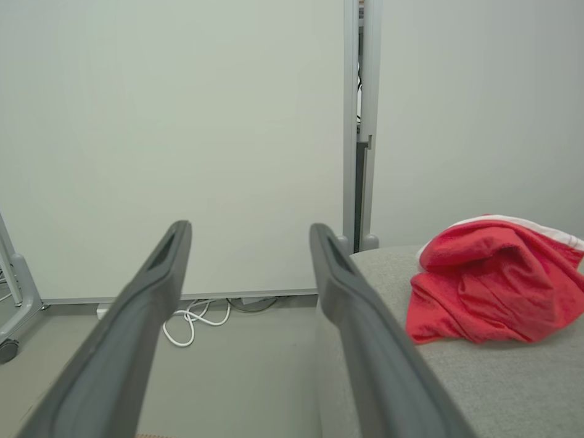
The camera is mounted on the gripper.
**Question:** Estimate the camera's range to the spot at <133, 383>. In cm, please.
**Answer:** The spot at <133, 383> sits about 6.1 cm away.

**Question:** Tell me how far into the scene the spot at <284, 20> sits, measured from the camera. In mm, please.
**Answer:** The spot at <284, 20> sits about 639 mm away.

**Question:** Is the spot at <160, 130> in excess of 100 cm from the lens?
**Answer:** No.

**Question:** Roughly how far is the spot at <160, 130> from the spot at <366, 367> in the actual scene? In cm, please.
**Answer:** Just about 76.4 cm.

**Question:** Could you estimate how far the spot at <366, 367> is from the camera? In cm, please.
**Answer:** Roughly 6.4 cm from the viewpoint.

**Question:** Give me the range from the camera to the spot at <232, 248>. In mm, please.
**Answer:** Estimated at 833 mm.

